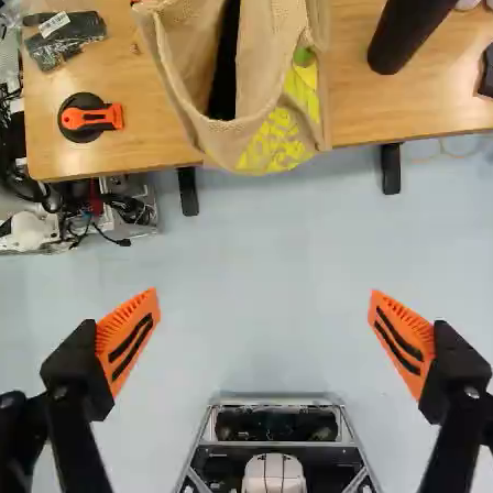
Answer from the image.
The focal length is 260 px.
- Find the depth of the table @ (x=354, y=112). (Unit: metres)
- About 0.445 m from the camera.
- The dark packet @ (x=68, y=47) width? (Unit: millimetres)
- I'd estimate 83 mm.
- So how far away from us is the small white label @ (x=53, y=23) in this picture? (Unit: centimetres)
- Around 44.7 cm.
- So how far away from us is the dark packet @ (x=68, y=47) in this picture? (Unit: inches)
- The depth is 17.7 in.
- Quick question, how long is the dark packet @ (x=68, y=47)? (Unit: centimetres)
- Around 14.5 cm, longest side.
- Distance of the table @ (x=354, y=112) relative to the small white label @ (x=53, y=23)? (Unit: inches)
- Roughly 21.4 in.
